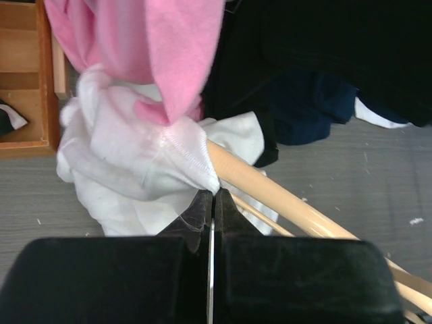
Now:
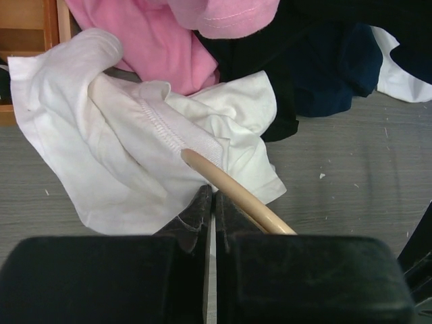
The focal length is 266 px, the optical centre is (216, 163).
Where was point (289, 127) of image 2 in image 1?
[270, 155]
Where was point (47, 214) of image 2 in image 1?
hidden
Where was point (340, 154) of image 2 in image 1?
[321, 178]
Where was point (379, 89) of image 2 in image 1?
[357, 116]
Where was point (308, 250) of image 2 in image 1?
on the gripper
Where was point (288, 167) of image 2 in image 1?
hidden
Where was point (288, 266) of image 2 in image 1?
on the gripper
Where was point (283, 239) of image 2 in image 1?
on the gripper
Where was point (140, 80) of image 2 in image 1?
hidden
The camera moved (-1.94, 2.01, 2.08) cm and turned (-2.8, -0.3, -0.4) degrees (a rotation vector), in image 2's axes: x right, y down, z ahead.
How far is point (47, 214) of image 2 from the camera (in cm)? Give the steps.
Match in image 1: hidden, so can't triangulate
Depth by eye ≈ 29.4 cm
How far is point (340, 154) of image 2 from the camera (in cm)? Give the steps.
Match in image 1: (321, 178)
Lens distortion: small
Without the rotation = (321, 178) rotated by (2.8, 0.3, 0.4) degrees = (322, 166)
Disparity in x = 322 - 340 = -18 px
Pixels from centre = 322 - 216 = 106 px
Depth = (focal length · move right - pixels from centre · move ahead) / disparity = (266 · (-1.94) - 106 · 2.08) / (-18) = (-516.04 - 220.48) / (-18) = -736.52 / (-18) = 40.9 cm
